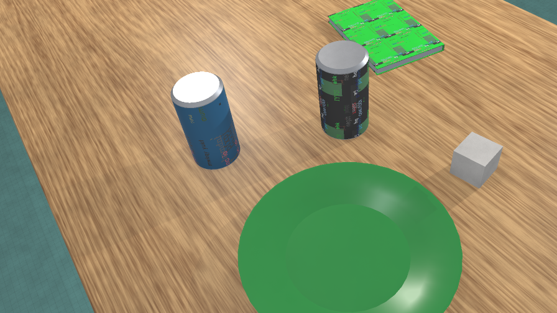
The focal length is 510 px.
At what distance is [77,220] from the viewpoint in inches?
26.00

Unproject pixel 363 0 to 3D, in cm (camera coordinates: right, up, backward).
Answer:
(15.5, 28.5, -92.5)

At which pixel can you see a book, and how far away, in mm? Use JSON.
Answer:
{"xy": [386, 34], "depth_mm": 826}

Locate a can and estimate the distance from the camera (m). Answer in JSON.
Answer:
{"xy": [206, 120], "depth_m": 0.619}

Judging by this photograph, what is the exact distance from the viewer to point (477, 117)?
69.3 cm

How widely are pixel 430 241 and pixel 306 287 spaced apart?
14.6 cm

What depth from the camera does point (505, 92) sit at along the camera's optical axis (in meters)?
0.72

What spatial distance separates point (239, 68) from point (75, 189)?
31.9cm

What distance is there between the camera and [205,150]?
657 mm

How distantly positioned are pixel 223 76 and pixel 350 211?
1.118 ft

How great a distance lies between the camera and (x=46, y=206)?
6.246 feet

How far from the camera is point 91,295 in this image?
0.58m

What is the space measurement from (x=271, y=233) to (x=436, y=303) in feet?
0.64

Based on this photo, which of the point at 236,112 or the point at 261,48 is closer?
the point at 236,112

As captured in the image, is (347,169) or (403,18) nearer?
(347,169)

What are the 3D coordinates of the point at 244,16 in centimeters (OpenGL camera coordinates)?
(-6.3, 26.0, -94.0)

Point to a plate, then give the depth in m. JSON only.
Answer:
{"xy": [349, 244], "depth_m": 0.579}

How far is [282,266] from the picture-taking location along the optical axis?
570 mm

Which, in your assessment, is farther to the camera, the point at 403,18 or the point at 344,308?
the point at 403,18

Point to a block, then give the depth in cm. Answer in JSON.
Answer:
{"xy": [475, 159], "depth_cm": 59.2}

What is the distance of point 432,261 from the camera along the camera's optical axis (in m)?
0.54
